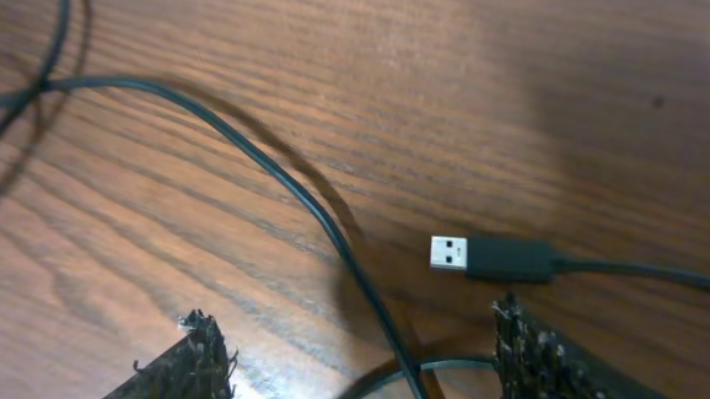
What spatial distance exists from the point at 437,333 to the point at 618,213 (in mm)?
78

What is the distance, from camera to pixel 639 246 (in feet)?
0.456

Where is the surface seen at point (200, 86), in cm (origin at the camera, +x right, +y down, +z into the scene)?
(-6.8, -5.0, 17.5)

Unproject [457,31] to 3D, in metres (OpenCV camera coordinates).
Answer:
(0.043, -0.071, 0.168)

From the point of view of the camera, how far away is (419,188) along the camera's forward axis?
15.3 centimetres

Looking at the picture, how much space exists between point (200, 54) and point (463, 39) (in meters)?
0.116

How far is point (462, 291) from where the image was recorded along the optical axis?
5.57 inches

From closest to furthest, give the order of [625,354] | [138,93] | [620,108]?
1. [625,354]
2. [620,108]
3. [138,93]

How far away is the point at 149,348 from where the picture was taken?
5.86 inches

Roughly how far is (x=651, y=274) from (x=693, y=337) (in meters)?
0.022

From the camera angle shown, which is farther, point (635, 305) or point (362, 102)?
point (362, 102)

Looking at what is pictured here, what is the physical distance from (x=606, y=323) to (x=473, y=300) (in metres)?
0.044

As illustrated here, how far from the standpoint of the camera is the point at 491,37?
0.166 meters

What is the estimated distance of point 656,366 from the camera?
0.129 m

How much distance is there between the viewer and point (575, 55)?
0.524 feet

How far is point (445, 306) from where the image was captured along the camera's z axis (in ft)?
0.463

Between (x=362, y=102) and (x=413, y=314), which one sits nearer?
(x=413, y=314)

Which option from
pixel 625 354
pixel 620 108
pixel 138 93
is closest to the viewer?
pixel 625 354

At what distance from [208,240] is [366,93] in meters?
0.087

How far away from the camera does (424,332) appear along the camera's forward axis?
0.140m

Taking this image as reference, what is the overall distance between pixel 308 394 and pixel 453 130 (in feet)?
0.367

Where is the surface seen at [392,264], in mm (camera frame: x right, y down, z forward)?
(14, 24, 147)

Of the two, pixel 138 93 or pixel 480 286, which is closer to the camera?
pixel 480 286
